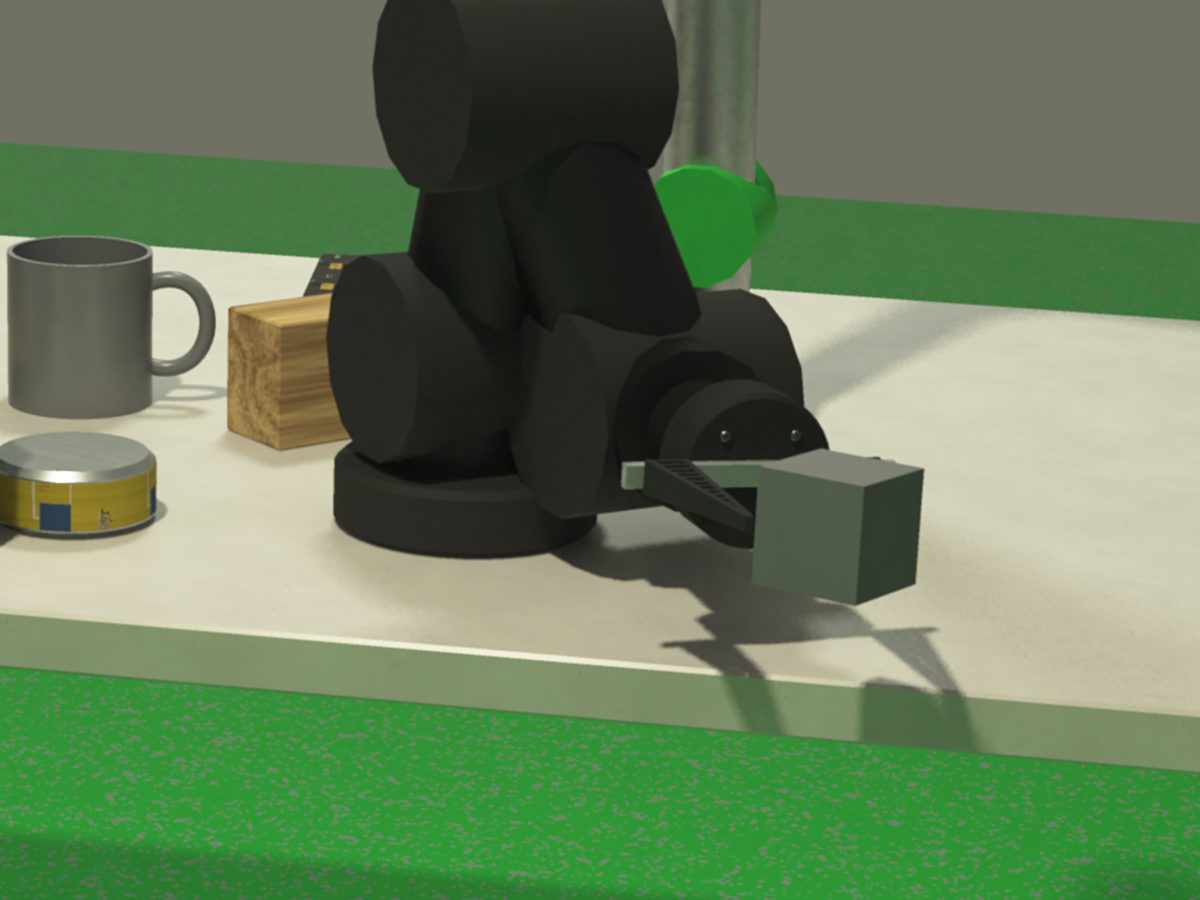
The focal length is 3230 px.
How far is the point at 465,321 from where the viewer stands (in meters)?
1.604

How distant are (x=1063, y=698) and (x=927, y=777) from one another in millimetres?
1786

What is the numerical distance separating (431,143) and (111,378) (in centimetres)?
37.2

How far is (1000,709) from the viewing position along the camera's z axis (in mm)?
1459

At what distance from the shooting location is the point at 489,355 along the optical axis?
63.32 inches

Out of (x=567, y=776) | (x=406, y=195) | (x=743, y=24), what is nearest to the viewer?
(x=743, y=24)

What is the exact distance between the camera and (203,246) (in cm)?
550.5

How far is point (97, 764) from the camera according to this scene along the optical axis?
10.394ft

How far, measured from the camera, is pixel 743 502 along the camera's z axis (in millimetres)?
1476

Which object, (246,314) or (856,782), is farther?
(856,782)

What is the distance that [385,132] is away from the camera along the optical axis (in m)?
1.593

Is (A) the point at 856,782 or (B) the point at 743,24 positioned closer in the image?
(B) the point at 743,24

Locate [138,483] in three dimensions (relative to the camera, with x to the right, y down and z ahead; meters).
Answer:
(-0.234, 0.017, 1.636)

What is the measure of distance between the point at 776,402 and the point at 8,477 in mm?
410

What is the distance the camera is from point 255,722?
3.299 meters

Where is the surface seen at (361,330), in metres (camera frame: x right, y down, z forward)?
(-0.121, -0.061, 1.639)

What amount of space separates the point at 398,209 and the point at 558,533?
168.70 inches
